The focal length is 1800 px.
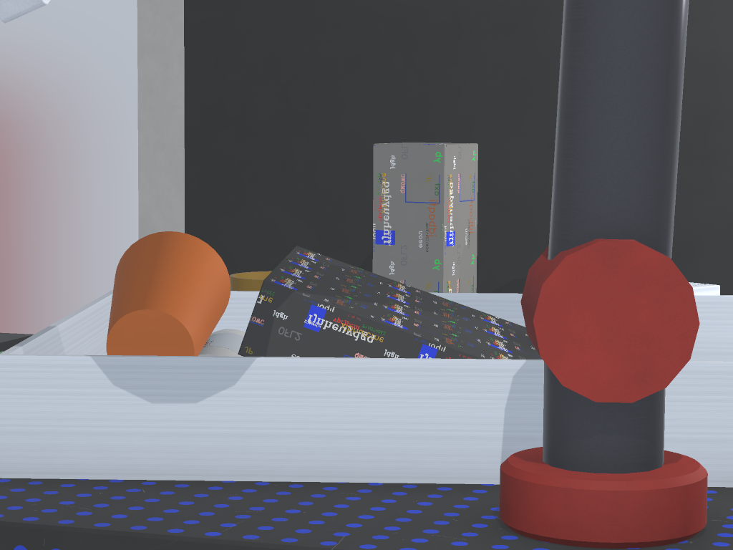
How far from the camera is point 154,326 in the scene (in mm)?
1118

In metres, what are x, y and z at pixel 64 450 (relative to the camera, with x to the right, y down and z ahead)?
(-0.182, 0.106, 1.086)

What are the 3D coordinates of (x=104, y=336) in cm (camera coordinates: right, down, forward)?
(-20.6, 4.8, 141.2)

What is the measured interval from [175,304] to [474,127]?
0.711 m

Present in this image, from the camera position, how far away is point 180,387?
1.080 m

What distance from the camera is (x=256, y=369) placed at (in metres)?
1.077

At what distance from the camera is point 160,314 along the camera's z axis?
1.114 m

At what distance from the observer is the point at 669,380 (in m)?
0.919

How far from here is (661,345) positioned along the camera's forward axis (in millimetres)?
917

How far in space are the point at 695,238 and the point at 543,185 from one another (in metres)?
0.156

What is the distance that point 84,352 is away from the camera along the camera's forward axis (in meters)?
1.332

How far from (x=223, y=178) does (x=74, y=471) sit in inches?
31.86

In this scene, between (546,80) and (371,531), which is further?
(546,80)

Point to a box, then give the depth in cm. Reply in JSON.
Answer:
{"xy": [426, 215], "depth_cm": 158.1}

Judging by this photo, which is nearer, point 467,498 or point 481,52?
point 467,498

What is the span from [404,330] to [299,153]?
0.733 metres

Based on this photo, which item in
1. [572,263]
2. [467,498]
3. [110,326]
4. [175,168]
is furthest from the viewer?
[175,168]

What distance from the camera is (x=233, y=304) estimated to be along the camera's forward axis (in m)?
1.472
